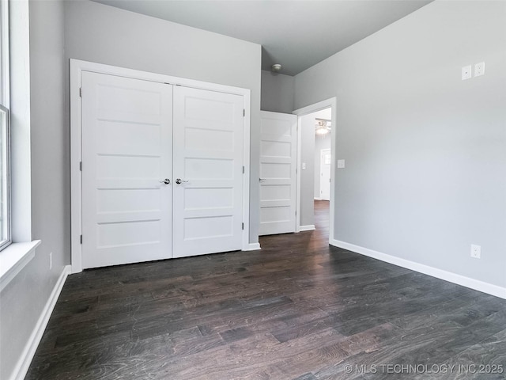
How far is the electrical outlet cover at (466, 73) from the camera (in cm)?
248.4
